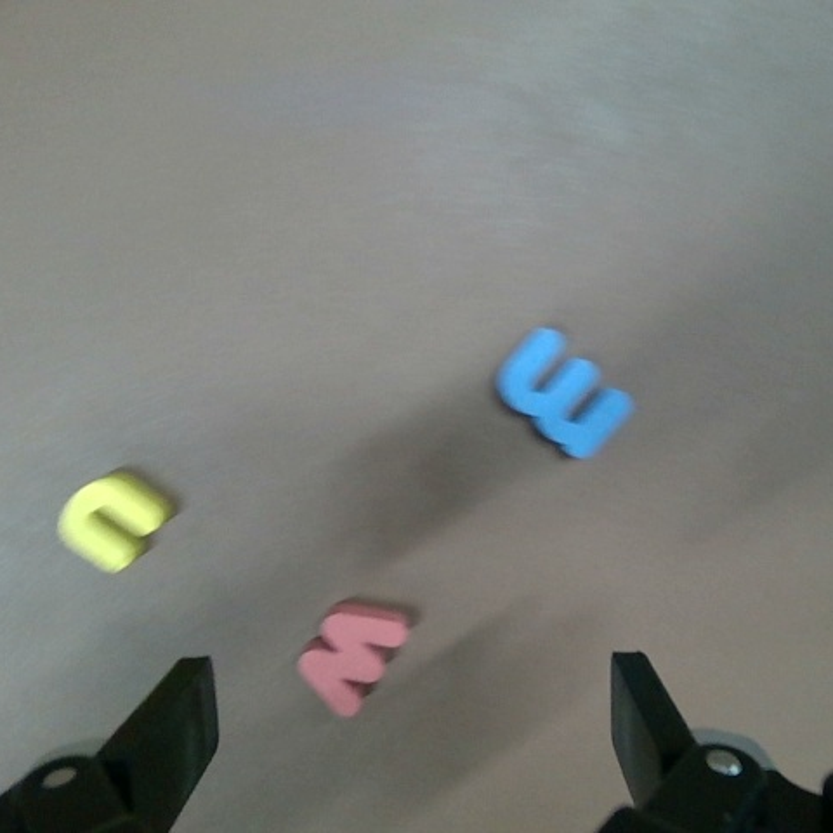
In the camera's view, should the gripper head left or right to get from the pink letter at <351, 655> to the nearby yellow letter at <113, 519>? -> left
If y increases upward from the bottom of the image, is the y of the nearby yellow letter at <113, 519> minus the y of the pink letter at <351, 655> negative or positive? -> positive
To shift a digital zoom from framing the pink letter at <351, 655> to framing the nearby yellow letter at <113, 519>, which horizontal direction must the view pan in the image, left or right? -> left
